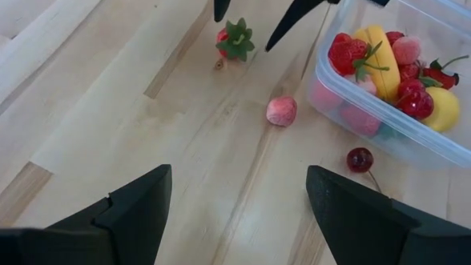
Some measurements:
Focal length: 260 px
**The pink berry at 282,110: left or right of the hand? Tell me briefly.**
Confirmed: right.

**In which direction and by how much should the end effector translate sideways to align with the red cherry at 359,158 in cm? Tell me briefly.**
Just about 11.7cm right.

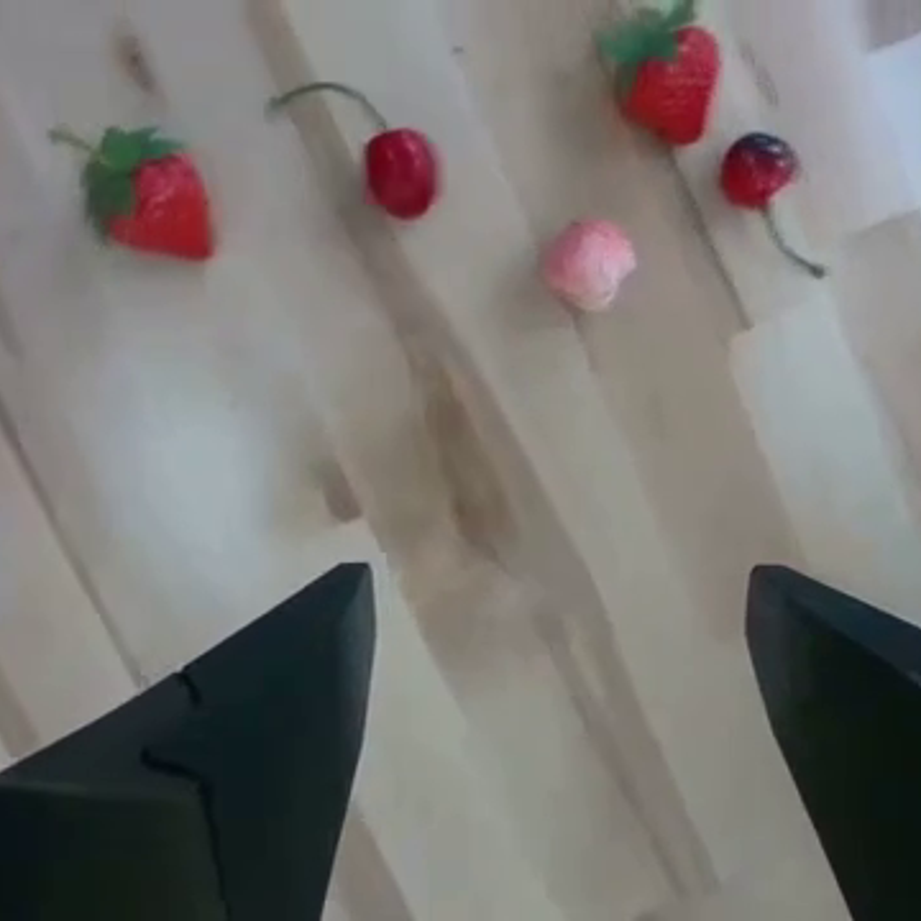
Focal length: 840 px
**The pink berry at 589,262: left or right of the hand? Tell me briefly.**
Confirmed: right.

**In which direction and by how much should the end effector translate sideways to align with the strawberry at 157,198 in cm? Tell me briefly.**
Just about 10.6cm left.

